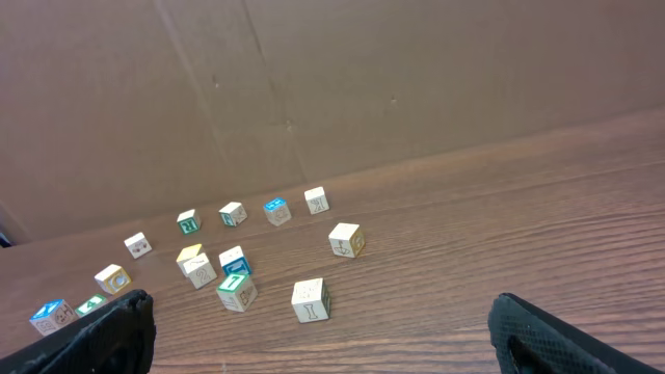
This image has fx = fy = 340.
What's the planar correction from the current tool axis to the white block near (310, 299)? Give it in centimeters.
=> left 2.0 centimeters, down 16.5 centimeters
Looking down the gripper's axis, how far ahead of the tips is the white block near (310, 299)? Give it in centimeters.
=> approximately 17.9 centimeters
